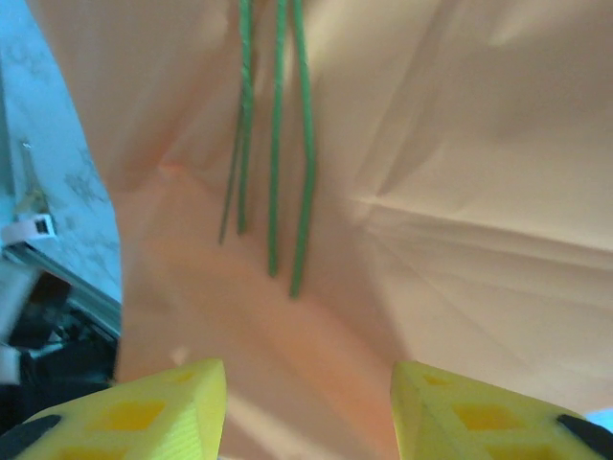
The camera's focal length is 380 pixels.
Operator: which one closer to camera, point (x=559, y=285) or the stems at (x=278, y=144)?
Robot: Point (x=559, y=285).
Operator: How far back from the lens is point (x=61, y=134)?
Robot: Approx. 16 inches.
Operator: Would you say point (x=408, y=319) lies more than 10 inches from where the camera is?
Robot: No.
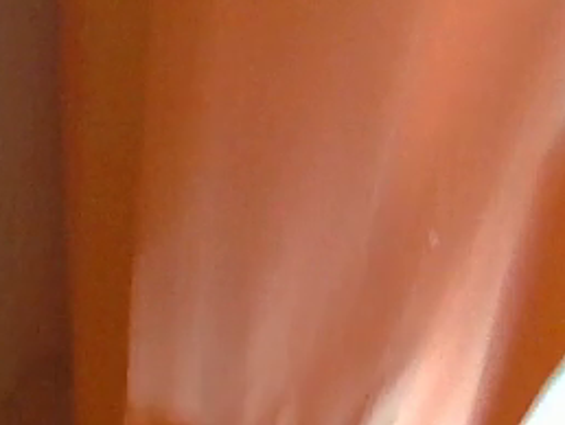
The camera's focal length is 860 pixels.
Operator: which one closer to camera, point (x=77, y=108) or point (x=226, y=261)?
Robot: Point (x=77, y=108).
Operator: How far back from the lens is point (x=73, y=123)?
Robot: Approx. 3 inches.
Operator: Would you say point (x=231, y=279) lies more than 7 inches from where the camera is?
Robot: No.
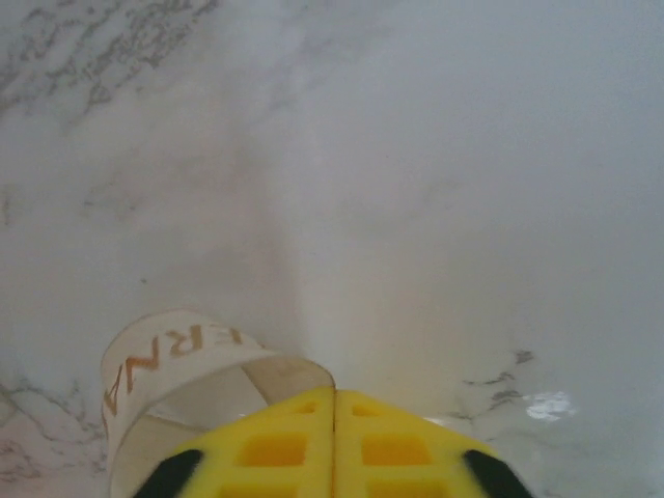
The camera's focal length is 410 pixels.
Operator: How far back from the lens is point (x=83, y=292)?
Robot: Approx. 4 inches.
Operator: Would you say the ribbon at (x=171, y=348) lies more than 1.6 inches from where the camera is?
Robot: Yes.
